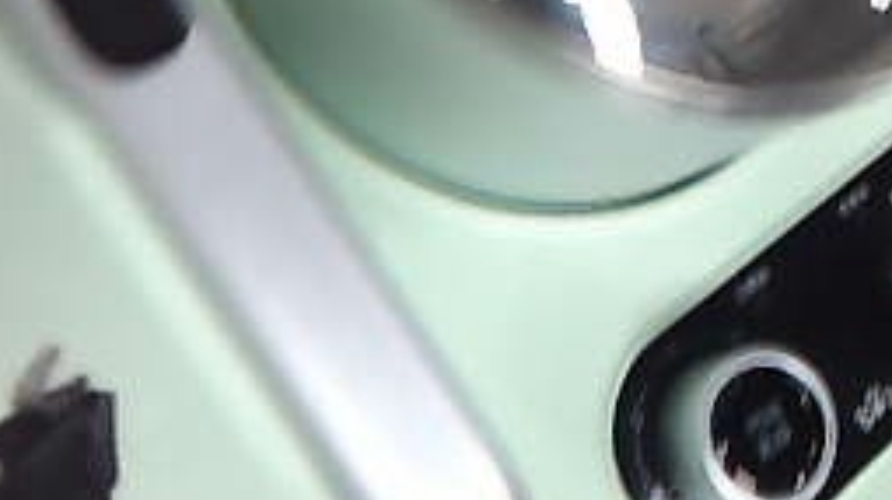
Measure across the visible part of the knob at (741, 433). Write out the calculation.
Actual size ≈ 3.5 cm
Endpoints: (662, 433), (834, 433)
Apparent size = 834 − 662 = 172 px
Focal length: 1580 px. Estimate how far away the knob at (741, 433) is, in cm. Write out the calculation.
Distance = focal length × actual size ÷ apparent size = 1580 × 3.5 ÷ 172 = 32.2 cm
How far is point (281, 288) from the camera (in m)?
0.240
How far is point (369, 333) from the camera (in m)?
0.243
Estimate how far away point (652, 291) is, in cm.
34.0
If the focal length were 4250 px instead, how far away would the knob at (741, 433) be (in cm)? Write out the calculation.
Distance = focal length × actual size ÷ apparent size = 4250 × 3.5 ÷ 172 = 86.5 cm
